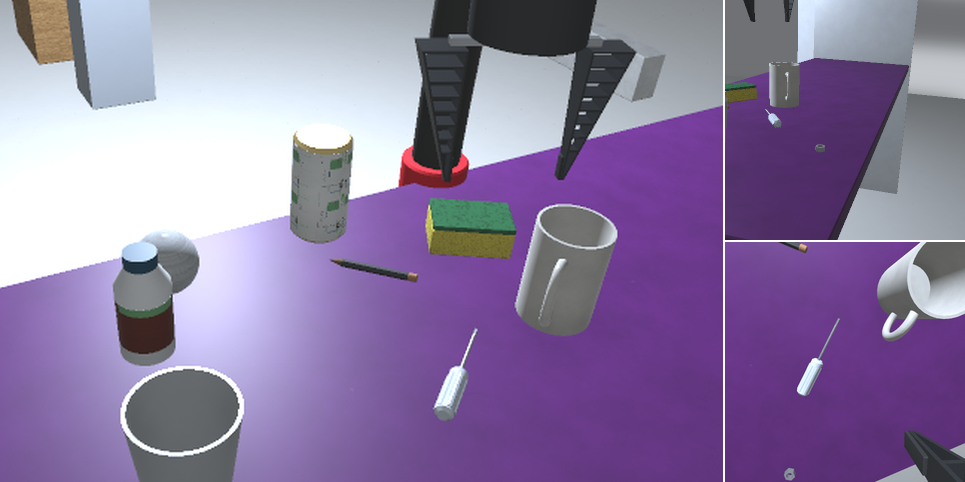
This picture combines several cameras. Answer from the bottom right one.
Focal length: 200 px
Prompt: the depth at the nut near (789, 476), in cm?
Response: approximately 33.7 cm

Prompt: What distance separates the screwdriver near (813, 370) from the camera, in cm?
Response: approximately 28.8 cm

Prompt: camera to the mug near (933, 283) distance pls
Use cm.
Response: approximately 28.4 cm

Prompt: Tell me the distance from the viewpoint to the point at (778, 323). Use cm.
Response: approximately 28.8 cm

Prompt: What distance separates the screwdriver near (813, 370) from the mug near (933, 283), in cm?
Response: approximately 20.5 cm

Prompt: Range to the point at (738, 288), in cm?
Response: approximately 27.3 cm

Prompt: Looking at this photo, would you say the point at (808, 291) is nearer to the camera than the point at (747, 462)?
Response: yes

